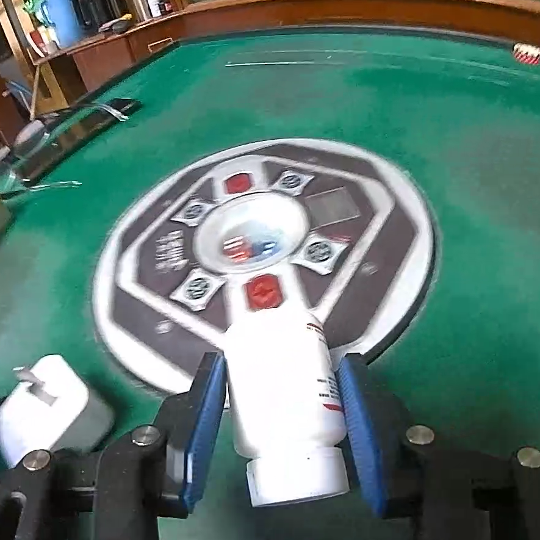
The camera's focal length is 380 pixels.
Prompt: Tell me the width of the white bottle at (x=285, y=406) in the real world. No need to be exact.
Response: ~3 cm.

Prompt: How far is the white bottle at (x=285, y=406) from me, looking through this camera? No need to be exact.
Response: ~10 cm.

